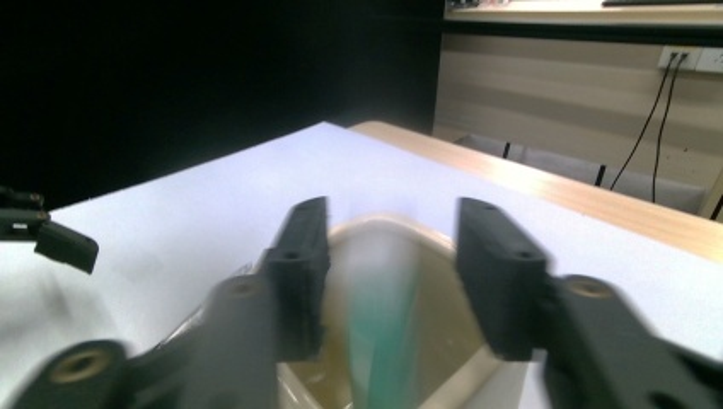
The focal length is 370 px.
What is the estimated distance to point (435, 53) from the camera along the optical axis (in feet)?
4.283

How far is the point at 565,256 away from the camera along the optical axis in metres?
0.283

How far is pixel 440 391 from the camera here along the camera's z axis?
0.292ft

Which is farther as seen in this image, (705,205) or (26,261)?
(705,205)

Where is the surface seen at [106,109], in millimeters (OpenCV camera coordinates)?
(-508, -191, 736)

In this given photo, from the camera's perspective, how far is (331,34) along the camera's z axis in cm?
103.6

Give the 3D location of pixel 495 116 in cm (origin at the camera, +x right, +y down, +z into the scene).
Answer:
(55.9, -36.5, 152.4)

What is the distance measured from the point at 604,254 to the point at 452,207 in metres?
0.127

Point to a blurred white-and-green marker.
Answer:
[382, 328]

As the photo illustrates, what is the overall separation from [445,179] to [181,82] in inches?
26.74

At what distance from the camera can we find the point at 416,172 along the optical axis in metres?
0.417

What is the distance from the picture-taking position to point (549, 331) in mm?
66

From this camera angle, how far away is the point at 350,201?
0.374 metres

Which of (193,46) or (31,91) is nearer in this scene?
(31,91)

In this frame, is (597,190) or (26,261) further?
(597,190)

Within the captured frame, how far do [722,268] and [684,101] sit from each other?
1.127 meters

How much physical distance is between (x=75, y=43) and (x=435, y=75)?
105.4cm

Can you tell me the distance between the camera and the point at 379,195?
0.381 m
